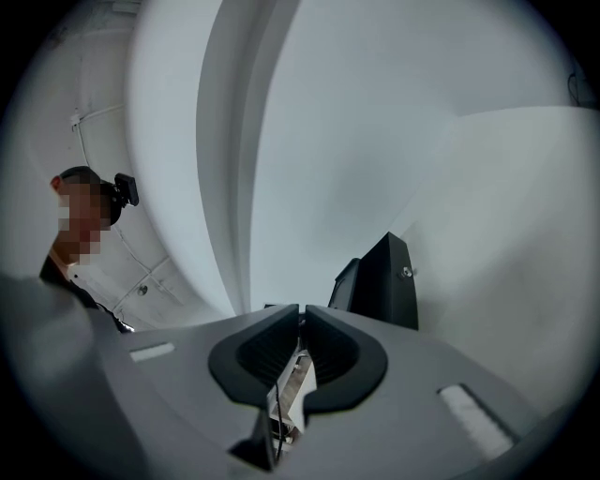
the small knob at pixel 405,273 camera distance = 0.22 meters
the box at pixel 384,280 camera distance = 0.22 meters
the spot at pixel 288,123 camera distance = 0.36 meters
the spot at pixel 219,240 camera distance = 0.74 meters
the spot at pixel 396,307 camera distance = 0.16 meters
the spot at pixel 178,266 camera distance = 1.84 meters
